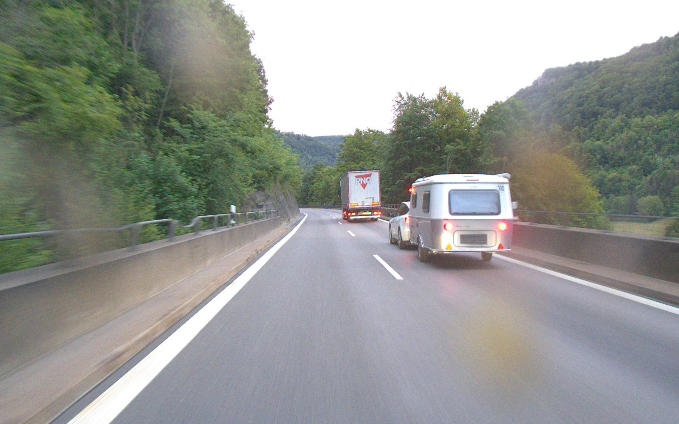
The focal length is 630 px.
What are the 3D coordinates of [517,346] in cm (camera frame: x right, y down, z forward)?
(195, 141, 696)

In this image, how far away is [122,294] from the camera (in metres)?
8.28

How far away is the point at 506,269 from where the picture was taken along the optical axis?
48.8 feet

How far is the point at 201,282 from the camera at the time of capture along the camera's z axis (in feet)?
37.8

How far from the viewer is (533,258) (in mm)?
16801

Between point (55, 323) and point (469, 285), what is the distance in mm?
8061

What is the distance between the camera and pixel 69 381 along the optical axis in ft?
16.6

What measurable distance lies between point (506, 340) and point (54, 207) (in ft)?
87.8

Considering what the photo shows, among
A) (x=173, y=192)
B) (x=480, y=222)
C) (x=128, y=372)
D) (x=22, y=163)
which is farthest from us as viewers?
(x=173, y=192)

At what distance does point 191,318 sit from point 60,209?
73.8 feet

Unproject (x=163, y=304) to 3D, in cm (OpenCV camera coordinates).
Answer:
(-252, 126, 906)

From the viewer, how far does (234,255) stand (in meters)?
18.0

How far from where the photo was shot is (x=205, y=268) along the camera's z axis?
46.5 feet

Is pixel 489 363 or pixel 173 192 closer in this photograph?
pixel 489 363

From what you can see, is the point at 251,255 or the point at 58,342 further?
the point at 251,255

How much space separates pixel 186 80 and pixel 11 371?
4242 cm

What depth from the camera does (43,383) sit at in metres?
4.99

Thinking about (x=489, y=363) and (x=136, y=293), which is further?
(x=136, y=293)

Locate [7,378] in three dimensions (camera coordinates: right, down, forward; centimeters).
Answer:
(-268, 128, 511)

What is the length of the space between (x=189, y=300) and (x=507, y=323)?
4499 millimetres

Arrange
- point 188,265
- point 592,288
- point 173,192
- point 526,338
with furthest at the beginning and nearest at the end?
point 173,192 → point 188,265 → point 592,288 → point 526,338

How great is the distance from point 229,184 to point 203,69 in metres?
13.2

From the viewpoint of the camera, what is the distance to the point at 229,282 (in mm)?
12519
